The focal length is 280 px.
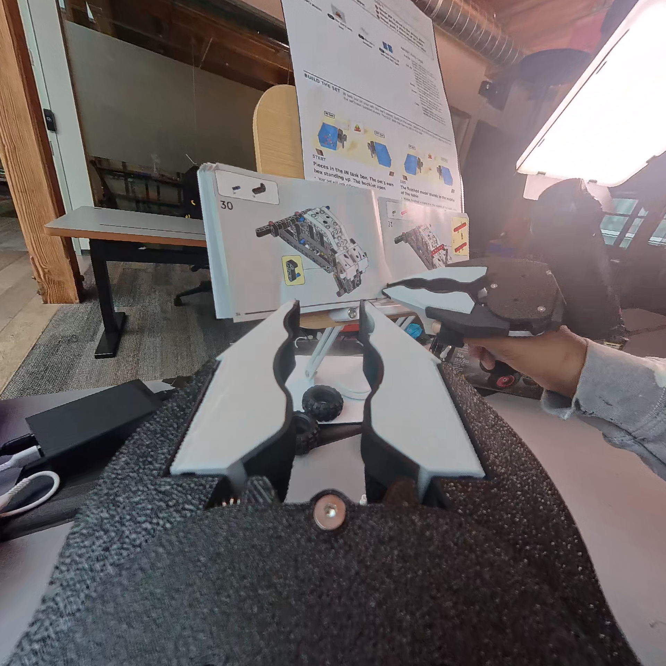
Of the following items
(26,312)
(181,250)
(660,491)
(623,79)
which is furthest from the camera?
(26,312)

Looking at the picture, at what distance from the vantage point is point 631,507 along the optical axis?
1.095 ft

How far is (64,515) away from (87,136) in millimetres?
3603

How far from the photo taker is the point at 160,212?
3072mm

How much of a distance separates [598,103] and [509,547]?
26.87 inches

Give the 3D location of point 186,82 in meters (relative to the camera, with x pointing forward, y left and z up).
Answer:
(2.666, 1.395, 2.388)

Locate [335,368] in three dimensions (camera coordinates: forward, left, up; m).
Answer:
(0.481, -0.004, -0.062)

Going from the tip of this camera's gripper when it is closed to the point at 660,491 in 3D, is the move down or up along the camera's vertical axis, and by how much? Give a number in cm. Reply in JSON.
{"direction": "down", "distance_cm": 22.1}

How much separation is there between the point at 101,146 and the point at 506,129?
4894 mm

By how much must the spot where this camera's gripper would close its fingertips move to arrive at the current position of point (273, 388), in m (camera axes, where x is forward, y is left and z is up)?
(-0.069, 0.018, -0.031)

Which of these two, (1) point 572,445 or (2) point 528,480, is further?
(1) point 572,445

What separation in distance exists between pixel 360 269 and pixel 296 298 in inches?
3.21

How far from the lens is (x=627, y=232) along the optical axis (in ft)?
9.78

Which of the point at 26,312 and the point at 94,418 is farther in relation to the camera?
the point at 26,312

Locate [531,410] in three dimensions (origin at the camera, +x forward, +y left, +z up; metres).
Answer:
(0.481, -0.342, -0.134)

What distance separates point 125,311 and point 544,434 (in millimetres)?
2355

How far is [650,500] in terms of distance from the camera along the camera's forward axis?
1.143 feet

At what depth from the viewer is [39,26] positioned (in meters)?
2.12

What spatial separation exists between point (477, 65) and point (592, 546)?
5348mm

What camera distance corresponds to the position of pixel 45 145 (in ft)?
5.34

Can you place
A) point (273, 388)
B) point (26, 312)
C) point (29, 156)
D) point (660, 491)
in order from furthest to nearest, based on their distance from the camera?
1. point (26, 312)
2. point (29, 156)
3. point (660, 491)
4. point (273, 388)

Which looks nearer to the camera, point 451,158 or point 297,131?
point 297,131

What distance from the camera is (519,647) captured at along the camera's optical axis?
0.124ft

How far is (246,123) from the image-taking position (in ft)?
9.89

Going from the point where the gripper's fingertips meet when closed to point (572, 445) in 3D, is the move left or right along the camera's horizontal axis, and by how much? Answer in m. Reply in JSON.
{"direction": "right", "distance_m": 0.358}

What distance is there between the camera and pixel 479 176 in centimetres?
303.8

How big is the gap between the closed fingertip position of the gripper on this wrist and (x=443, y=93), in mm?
480
